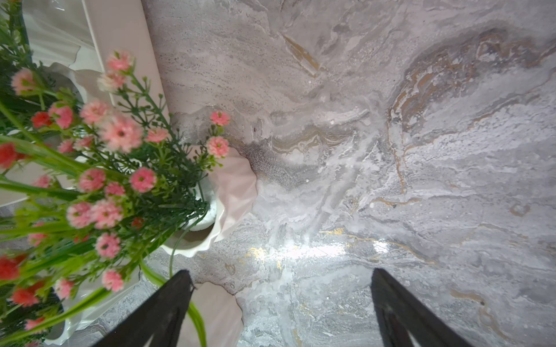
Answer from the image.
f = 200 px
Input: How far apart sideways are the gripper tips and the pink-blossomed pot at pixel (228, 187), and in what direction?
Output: left 1.7 in
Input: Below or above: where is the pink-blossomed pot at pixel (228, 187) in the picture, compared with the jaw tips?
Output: above
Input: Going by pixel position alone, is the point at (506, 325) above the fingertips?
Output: no
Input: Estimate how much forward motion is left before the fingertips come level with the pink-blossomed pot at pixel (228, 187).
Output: 3.1 in
